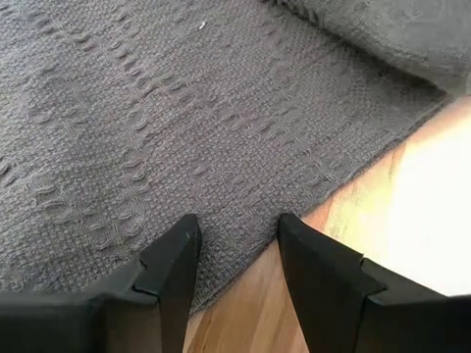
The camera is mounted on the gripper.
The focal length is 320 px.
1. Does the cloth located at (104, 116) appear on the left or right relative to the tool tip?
left
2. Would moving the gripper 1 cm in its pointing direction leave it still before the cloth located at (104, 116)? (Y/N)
Y
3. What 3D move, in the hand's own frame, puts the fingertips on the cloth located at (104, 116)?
left by 5.0 cm; up by 3.7 cm; forward by 2.1 cm
